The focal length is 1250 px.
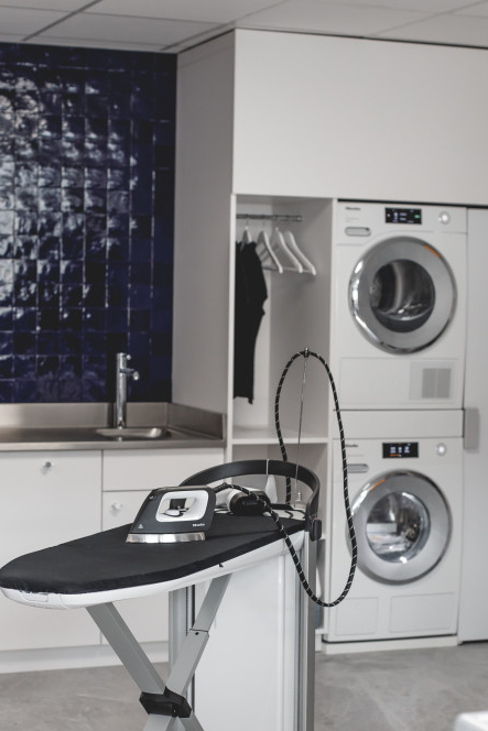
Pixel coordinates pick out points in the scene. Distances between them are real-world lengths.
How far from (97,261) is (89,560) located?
290 cm

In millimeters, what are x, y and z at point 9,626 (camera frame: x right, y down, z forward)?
(-910, 1014, 4797)

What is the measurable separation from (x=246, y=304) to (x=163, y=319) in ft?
1.90

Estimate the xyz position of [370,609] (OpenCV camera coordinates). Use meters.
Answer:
(0.53, 1.02, 5.21)

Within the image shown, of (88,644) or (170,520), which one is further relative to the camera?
(88,644)

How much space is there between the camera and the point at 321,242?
17.0 ft

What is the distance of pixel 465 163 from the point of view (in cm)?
526

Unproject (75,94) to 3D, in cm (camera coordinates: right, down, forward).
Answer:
(-73, -117, 545)

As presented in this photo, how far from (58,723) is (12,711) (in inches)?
8.7

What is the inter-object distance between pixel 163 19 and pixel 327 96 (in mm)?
717

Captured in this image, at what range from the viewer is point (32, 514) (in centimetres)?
481

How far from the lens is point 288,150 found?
16.4 feet

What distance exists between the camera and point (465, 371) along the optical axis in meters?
5.32

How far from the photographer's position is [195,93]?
17.6ft

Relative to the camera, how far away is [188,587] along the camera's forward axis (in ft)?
11.4

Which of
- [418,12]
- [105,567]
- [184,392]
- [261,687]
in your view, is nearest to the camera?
[105,567]

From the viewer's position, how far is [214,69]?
16.9 ft

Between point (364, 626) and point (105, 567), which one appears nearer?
point (105, 567)

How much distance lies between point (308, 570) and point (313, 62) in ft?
7.67

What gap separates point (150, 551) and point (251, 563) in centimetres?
31

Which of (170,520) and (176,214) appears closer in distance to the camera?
(170,520)

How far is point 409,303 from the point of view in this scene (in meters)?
5.29

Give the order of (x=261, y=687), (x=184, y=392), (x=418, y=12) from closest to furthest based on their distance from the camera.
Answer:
1. (x=261, y=687)
2. (x=418, y=12)
3. (x=184, y=392)
